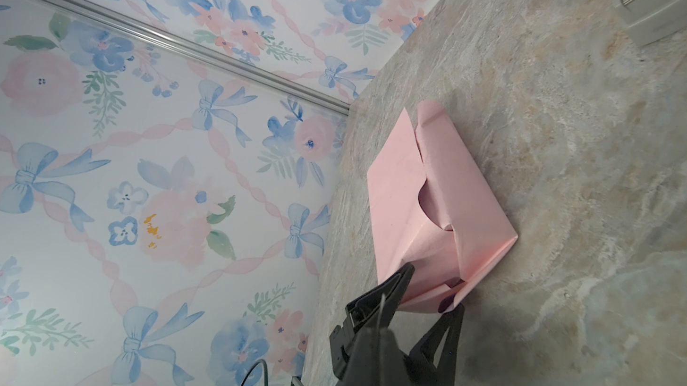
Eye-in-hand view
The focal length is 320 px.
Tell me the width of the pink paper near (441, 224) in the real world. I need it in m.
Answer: Roughly 0.147 m.
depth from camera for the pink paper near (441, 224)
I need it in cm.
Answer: It's roughly 28.1 cm from the lens.
